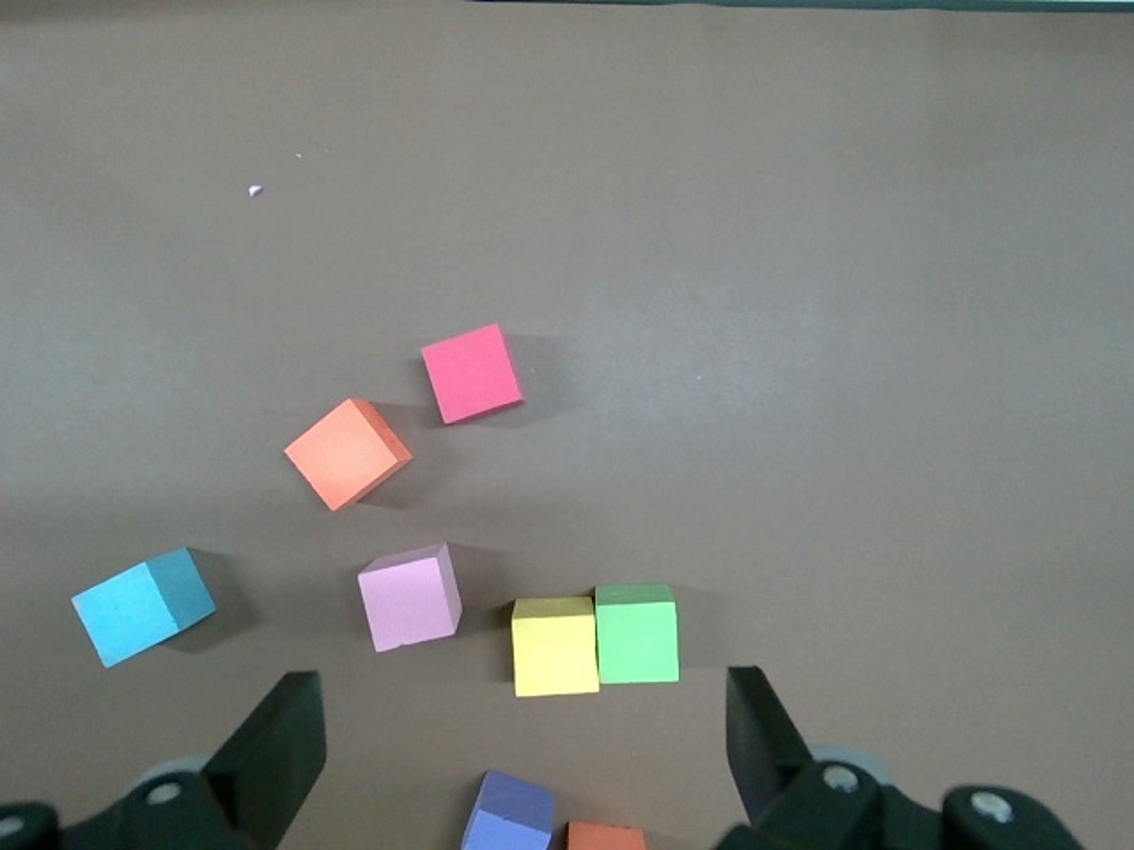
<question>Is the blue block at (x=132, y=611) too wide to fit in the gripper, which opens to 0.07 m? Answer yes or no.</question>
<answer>no</answer>
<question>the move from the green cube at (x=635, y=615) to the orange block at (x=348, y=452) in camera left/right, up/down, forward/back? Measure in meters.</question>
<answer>left 0.210 m / up 0.121 m / back 0.008 m</answer>
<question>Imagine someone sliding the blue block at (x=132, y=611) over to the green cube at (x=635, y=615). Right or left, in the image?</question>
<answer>right</answer>
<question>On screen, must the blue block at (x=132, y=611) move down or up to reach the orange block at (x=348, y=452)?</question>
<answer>up</answer>
